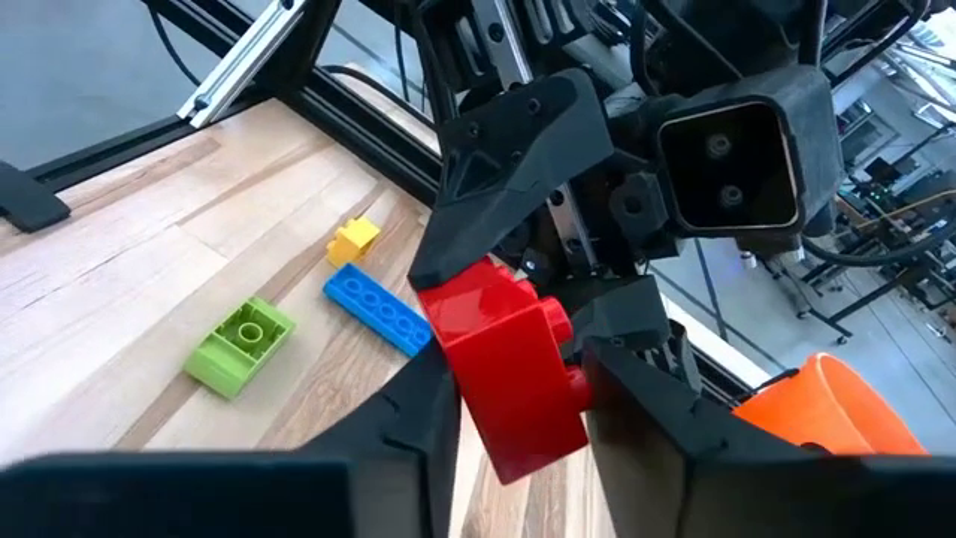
Centring the green block seen at [239, 347] horizontally in the frame: does it need to travel right or left? Answer: right
Would a finger opening of 2 inches be wide enough for the small yellow block seen at [356, 236]? Answer: yep
Assuming the small yellow block seen at [356, 236] stays put, should the green block seen at [239, 347] be carried down or up in the picture to reach it? Answer: up
i want the green block seen at [239, 347] where the blue block seen at [378, 311] is. how far left/right, up/down and forward/back in camera terms? [inches] Answer: right by 2.5 inches, up by 0.5 inches and forward by 3.3 inches
